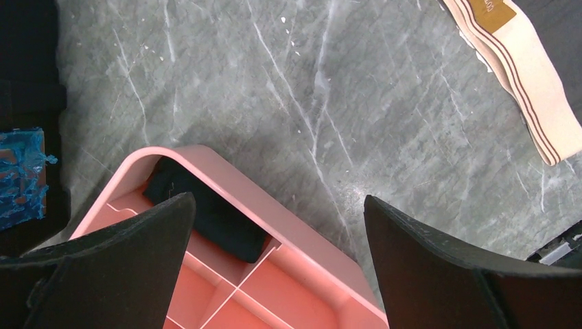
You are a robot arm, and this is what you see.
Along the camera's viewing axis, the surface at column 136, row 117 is 272 millimetres out.
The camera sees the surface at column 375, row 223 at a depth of 130 millimetres.
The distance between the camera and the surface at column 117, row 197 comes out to 213 millimetres.
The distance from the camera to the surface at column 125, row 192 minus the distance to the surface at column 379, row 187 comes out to -59 millimetres.
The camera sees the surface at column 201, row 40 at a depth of 255 millimetres.
